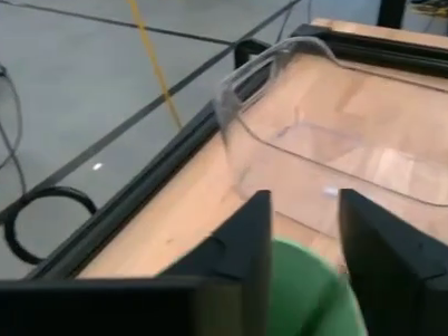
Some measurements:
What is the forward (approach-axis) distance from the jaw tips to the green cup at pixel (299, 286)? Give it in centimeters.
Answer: 3.4
